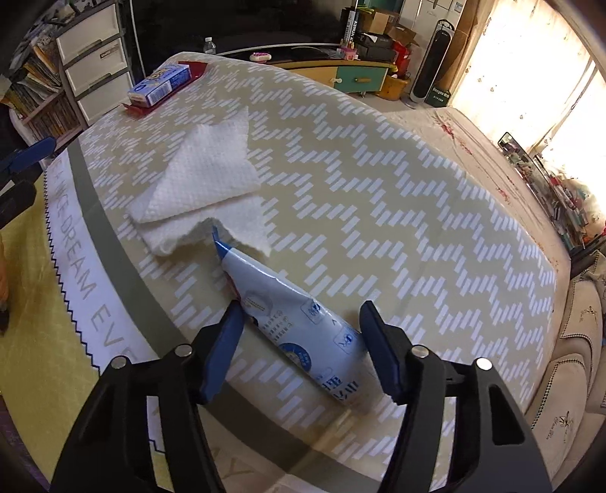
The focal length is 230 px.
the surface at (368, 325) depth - 4 in
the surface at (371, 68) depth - 50 in
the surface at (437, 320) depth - 5 in
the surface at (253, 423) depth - 4 in
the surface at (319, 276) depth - 5 in
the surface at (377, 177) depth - 6 in
